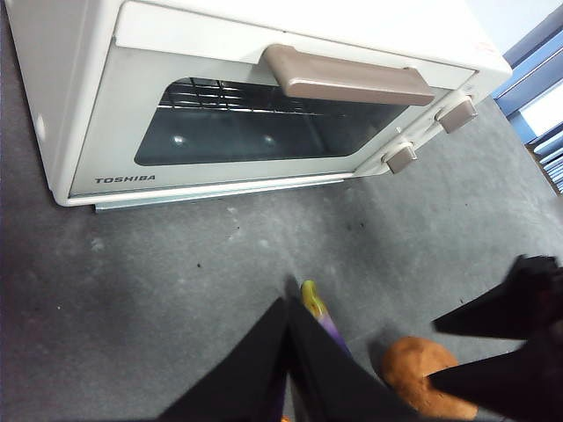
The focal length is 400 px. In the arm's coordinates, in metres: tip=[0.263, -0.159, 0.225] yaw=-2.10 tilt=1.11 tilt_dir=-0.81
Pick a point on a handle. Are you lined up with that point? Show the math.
Handle: pixel (305, 75)
Spot straight below the gripper: below the image
Error right in the image ≈ 0.010 m
Error up in the image ≈ 0.134 m
Image right, in the arm's axes = (cos(yaw), sin(yaw)) = (cos(-2.10), sin(-2.10)) = (-0.505, -0.863)
Image up, in the arm's axes = (-sin(yaw), cos(yaw)) = (0.863, -0.505)
Move = error right × image right + error up × image up = 0.010 × (-0.505, -0.863) + 0.134 × (0.863, -0.505) = (0.111, -0.076) m
New position = tip + move = (0.263, -0.159) + (0.111, -0.076) = (0.374, -0.235) m
Length of the move = √(0.111² + (-0.076)²) = 0.135 m
Lined up (within 0.02 m)? 0.135 ≥ 0.02, so no
